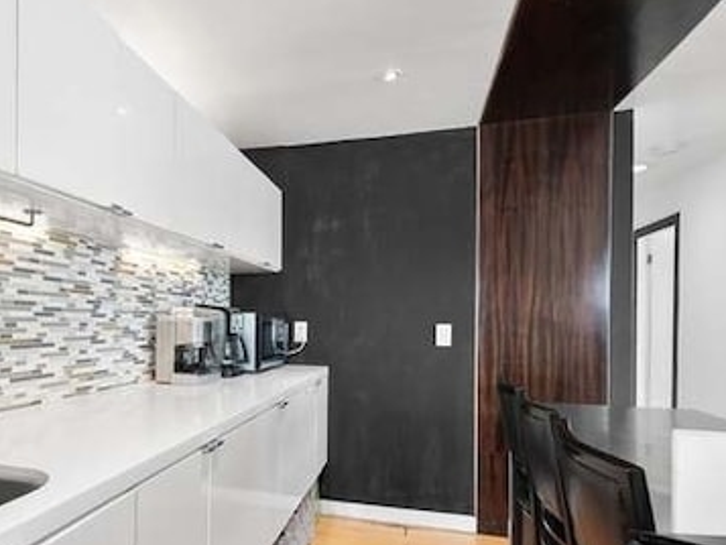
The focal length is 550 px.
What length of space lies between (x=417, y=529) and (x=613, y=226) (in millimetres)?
2029

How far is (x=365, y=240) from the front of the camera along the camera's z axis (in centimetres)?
354

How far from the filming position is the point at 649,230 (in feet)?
19.0

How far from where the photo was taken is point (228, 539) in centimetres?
151

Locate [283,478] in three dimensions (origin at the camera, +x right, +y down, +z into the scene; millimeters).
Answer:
(-339, 868, 2206)

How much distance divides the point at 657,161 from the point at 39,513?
4.77 metres

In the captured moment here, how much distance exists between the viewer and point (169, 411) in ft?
5.27

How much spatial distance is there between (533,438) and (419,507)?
1798 mm

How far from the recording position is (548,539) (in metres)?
1.78

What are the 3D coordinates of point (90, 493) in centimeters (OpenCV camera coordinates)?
(-47, 38, 84)

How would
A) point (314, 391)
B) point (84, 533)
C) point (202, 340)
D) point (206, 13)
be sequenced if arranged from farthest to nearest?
point (314, 391)
point (202, 340)
point (206, 13)
point (84, 533)

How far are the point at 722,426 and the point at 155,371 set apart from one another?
222 centimetres

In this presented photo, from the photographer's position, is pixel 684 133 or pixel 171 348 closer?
pixel 171 348

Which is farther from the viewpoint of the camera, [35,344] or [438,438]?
[438,438]

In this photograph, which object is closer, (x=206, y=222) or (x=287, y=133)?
(x=206, y=222)

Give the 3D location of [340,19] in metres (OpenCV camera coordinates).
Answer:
(-0.11, -0.94, 2.19)

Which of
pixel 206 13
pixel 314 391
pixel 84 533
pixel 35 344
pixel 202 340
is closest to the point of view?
pixel 84 533

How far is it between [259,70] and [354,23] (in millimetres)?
531

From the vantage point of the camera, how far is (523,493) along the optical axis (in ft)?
7.36

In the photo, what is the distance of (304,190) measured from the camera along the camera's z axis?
3.62 m

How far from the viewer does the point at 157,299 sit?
99.1 inches

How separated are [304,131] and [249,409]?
211 cm

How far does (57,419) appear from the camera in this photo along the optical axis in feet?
4.61
